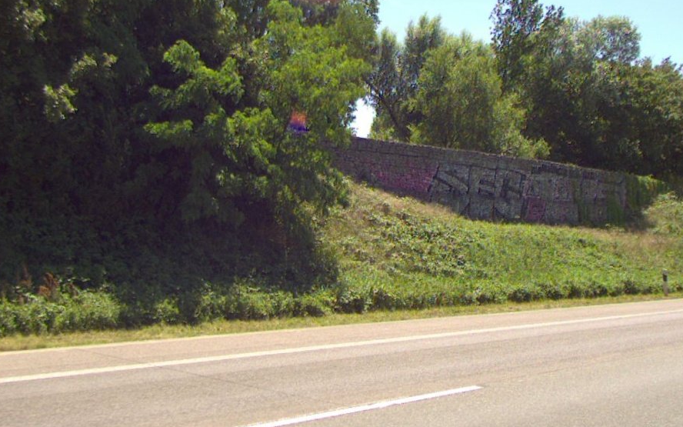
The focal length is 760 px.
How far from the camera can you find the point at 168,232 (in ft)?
65.8

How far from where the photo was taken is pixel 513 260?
2832 cm

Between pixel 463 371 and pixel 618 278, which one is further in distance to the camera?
pixel 618 278

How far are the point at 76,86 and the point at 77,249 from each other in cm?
389

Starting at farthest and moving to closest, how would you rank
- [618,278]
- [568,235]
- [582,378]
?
[568,235], [618,278], [582,378]

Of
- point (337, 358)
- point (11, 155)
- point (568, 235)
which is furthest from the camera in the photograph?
point (568, 235)

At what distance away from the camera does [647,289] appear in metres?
29.6

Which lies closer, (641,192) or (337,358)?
(337,358)

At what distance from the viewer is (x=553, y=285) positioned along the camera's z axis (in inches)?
1057

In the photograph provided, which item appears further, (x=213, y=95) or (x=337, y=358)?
(x=213, y=95)

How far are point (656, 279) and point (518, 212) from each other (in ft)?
22.3

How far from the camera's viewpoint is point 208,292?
1722 cm

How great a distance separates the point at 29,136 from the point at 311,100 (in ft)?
25.3

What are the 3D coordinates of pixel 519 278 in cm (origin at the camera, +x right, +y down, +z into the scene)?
(591, 214, 2610)

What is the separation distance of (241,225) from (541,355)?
12.4 meters

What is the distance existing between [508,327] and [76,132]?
1095cm

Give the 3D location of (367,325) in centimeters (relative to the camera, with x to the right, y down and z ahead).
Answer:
(51, 223, 1574)

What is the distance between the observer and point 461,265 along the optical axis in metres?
26.4

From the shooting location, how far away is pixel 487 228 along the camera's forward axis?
3119 centimetres

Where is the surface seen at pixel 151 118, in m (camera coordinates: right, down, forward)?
(-5.11, -2.45, 20.26)

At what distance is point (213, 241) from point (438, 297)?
674cm

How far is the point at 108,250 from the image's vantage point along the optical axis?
1813cm

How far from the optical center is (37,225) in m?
17.5
